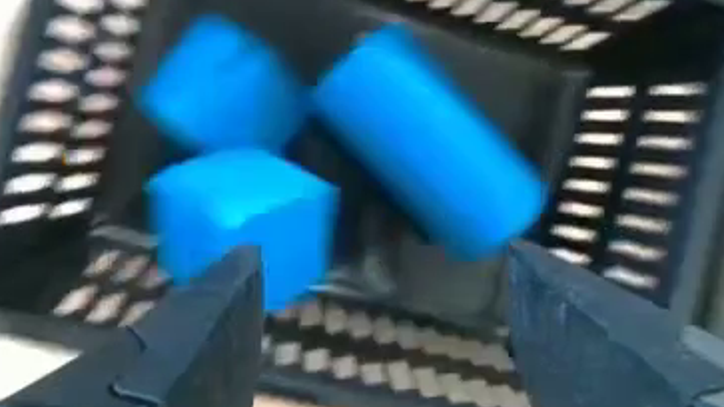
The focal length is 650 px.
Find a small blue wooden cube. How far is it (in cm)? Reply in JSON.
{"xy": [234, 198], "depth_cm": 13.0}
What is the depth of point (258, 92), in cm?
15.8
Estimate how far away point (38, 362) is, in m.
0.181
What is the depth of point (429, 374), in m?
0.152
